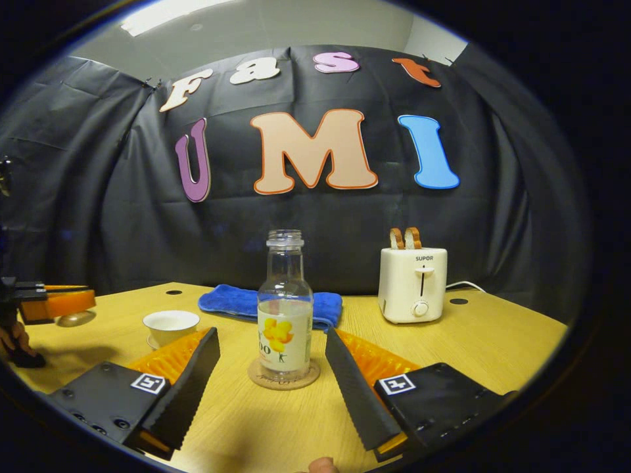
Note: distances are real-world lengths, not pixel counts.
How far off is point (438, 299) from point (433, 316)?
0.141ft

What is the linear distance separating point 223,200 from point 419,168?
688 mm

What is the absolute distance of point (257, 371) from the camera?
0.783ft

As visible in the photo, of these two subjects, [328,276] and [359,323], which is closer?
[359,323]

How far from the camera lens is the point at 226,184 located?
0.672 meters

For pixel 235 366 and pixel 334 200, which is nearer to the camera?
pixel 235 366

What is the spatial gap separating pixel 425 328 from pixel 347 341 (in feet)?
1.192

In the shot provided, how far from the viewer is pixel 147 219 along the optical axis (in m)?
0.695

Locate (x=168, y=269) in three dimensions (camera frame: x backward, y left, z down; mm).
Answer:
(-690, 591, 151)

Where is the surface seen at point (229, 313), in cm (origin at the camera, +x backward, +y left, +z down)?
(-44.5, 20.2, 21.5)

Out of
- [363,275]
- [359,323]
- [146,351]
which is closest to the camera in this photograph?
[146,351]

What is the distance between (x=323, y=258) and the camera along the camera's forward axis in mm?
657

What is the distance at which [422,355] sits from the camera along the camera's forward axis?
0.270 meters

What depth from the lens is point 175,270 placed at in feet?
2.261

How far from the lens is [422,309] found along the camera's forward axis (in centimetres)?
38.2

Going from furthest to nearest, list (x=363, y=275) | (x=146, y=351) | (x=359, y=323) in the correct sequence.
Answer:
(x=363, y=275)
(x=359, y=323)
(x=146, y=351)

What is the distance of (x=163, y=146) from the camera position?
679 millimetres

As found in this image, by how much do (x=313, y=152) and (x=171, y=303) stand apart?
69.3cm

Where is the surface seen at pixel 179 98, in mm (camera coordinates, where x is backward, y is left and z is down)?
(-687, 653, -843)

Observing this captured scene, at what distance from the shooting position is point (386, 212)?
63.4 cm

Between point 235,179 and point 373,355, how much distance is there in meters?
0.717

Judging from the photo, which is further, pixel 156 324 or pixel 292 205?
pixel 292 205

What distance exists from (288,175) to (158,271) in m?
0.696
